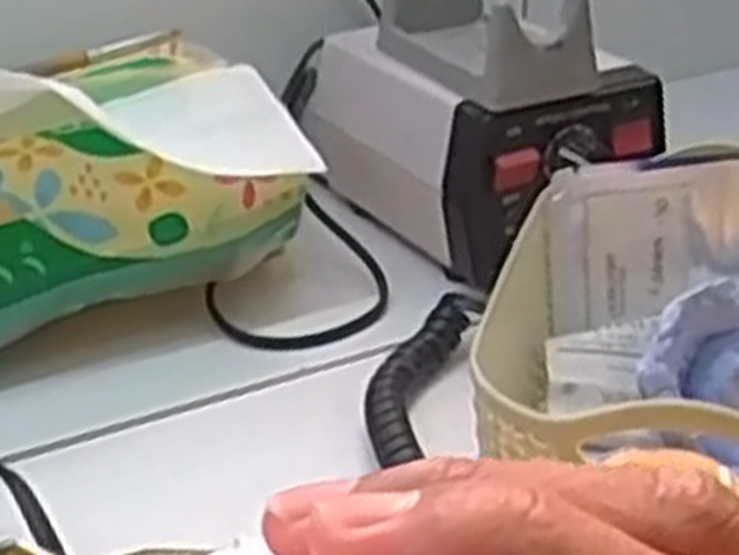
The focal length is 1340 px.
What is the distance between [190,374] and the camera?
50.9 cm

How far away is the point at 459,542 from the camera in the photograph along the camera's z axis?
13.9 centimetres

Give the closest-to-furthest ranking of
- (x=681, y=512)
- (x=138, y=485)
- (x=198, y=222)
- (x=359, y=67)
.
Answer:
(x=681, y=512)
(x=138, y=485)
(x=198, y=222)
(x=359, y=67)

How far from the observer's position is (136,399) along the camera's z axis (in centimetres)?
49.8

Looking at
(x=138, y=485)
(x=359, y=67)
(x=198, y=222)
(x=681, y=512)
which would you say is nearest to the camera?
(x=681, y=512)

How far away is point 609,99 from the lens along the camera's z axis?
0.55m

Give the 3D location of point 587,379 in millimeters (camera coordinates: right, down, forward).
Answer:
(71, 33, 434)

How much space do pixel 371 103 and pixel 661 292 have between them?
0.17m

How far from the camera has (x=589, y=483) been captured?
159mm

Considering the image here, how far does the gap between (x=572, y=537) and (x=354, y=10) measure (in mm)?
534

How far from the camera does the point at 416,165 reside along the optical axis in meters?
0.55

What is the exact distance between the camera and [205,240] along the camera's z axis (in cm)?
51.3

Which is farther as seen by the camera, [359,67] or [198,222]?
[359,67]

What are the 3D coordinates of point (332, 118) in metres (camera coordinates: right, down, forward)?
(-0.017, -0.073, 0.606)

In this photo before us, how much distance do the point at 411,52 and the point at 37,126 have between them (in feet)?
0.52

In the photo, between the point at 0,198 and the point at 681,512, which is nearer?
the point at 681,512

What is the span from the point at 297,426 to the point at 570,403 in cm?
9.6

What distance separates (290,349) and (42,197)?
0.11m

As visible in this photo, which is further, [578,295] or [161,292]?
[161,292]

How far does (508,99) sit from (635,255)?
93 millimetres

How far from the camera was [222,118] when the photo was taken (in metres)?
0.52

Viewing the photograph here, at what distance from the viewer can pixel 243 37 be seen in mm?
673

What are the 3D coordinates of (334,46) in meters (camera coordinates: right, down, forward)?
(-0.016, -0.105, 0.603)
